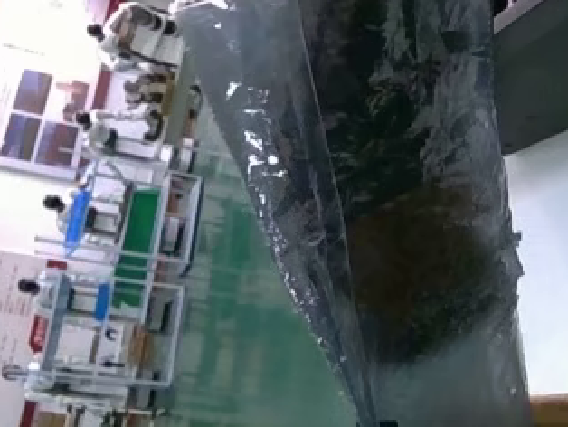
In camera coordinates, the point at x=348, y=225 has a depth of 16.4 cm.
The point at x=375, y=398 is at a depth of 16.3 cm.
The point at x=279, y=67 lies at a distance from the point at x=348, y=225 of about 4.1 cm.
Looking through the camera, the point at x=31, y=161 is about 660.8 cm away.
